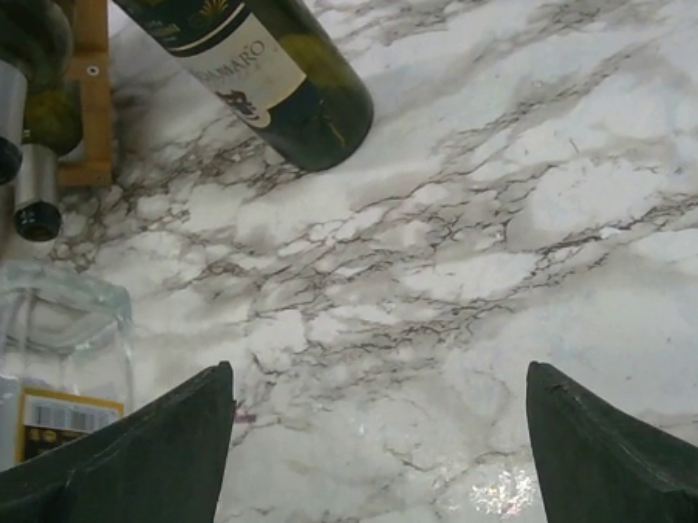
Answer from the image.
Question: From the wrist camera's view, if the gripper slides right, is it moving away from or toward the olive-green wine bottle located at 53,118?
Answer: Away from

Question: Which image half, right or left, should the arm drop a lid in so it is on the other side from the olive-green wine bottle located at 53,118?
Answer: Right

